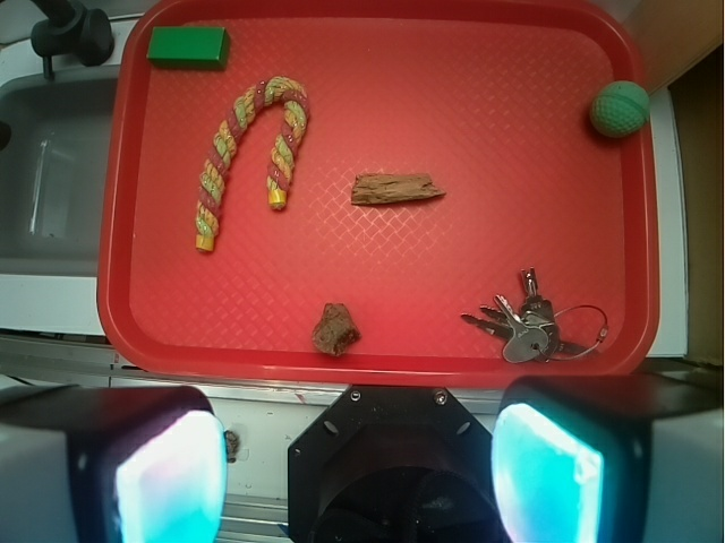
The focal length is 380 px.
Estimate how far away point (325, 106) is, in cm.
29.8
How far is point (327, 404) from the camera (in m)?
0.280
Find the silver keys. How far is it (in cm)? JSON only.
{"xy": [522, 326], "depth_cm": 26.6}
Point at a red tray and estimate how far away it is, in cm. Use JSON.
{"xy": [499, 126], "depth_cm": 29.3}
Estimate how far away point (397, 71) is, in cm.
29.9
